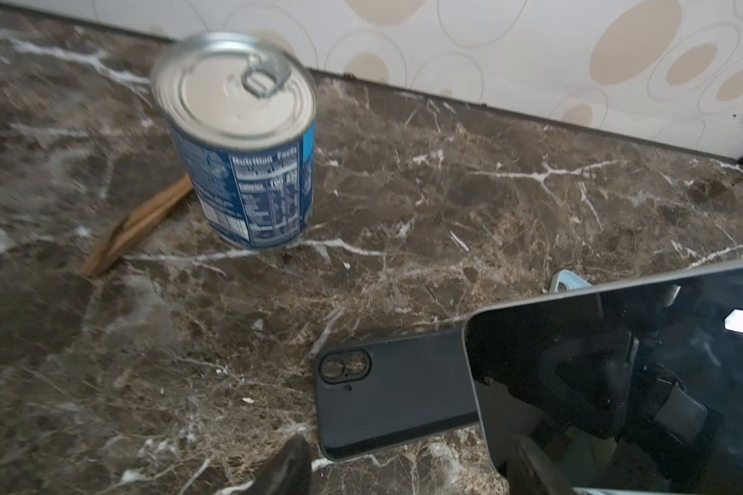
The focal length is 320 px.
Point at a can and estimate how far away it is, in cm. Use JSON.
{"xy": [233, 92], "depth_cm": 18.6}
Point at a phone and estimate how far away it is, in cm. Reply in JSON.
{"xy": [395, 385], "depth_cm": 25.3}
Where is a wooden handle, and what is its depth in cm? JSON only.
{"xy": [144, 217], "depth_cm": 24.3}
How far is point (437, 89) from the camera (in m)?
0.44
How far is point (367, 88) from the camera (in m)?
0.38
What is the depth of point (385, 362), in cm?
25.8
